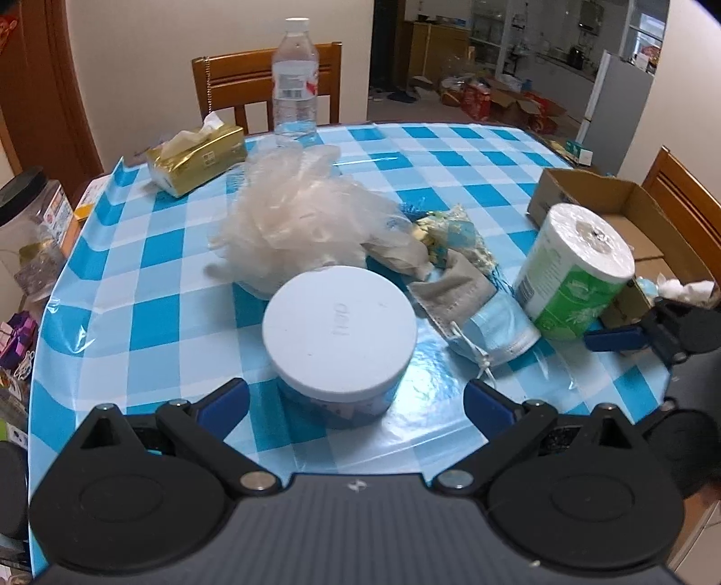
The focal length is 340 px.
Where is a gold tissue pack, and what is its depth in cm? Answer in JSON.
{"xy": [179, 169], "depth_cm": 38.9}
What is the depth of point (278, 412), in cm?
24.4
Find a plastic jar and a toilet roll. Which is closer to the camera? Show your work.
Plastic jar: pixel (339, 327), depth ≈ 21.1 cm
Toilet roll: pixel (577, 265), depth ≈ 23.4 cm
Compare the depths: 21.1 < 23.4
Closer to the camera: plastic jar
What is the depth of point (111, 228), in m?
0.37
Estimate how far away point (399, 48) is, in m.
3.09
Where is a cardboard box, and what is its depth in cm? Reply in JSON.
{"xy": [617, 202], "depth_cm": 44.1}
